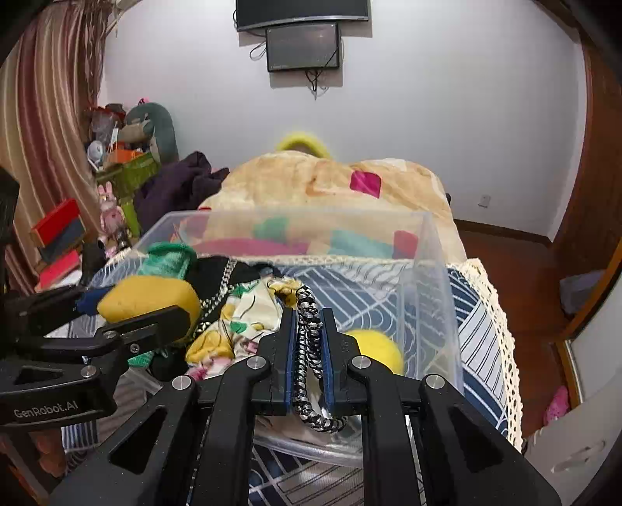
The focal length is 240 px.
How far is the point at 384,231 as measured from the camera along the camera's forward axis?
184 millimetres

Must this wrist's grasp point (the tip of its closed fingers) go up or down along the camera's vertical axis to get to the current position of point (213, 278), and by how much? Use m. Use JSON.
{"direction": "up", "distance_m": 0.022}

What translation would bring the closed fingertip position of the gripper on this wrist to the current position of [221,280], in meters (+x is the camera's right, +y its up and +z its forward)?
(-0.065, 0.020, 0.048)

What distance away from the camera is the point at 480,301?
0.17 m

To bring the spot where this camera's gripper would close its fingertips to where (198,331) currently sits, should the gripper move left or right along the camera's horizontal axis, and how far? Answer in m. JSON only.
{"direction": "left", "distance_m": 0.062}

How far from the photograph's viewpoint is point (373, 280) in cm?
21.5

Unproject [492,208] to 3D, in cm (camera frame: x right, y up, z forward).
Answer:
(133.1, 36.2, 127.8)

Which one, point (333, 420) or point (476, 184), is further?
point (476, 184)

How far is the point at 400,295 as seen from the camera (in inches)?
7.66

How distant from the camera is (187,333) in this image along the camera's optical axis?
118 mm

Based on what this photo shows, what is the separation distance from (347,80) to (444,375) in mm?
1405

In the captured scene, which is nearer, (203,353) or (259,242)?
(203,353)

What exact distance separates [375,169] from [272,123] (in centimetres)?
93.4

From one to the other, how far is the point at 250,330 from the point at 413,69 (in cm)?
145.8

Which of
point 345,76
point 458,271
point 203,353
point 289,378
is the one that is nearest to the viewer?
point 289,378

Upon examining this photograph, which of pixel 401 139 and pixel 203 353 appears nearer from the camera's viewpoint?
pixel 203 353

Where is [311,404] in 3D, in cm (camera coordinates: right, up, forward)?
(0.3, -6.5, 9.4)

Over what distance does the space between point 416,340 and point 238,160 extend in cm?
156.6

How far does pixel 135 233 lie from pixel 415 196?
1.06 m

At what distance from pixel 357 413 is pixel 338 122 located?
4.645ft

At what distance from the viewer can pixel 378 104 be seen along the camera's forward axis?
1083mm

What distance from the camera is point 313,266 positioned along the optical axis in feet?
0.78

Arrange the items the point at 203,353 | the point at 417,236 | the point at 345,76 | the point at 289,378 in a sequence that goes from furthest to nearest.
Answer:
the point at 345,76
the point at 417,236
the point at 203,353
the point at 289,378

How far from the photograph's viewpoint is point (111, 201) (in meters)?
0.77

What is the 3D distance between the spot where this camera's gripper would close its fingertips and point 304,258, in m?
0.12

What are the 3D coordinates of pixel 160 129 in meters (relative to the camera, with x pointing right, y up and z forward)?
(-0.958, 0.868, 1.222)

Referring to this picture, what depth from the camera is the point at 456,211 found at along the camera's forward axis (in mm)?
1379
